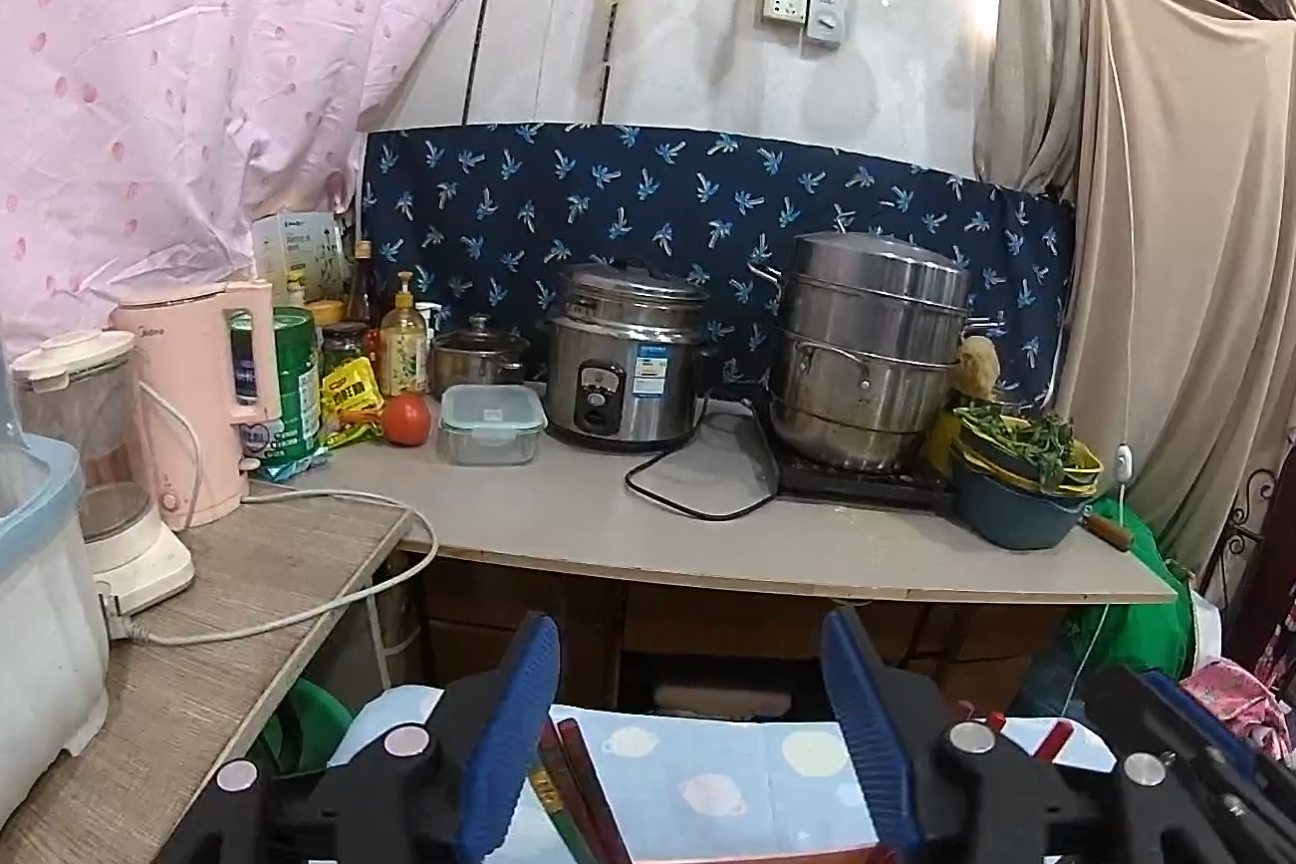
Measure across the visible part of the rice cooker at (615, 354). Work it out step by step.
Physical span ≈ 22.5 cm
Edge pixels: (550, 349), (699, 362)
Span in pixels = √((699 − 550)² + (362 − 349)²) = 150 px
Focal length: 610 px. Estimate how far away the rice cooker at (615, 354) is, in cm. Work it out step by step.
Depth = focal length × physical span / span in pixels = 610 × 22.5 / 150 = 91.5 cm
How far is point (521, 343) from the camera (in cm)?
106.2
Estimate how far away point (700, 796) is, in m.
0.40
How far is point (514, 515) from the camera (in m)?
0.70
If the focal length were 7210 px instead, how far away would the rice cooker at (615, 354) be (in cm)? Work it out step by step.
Depth = focal length × physical span / span in pixels = 7210 × 22.5 / 150 = 1081.5 cm
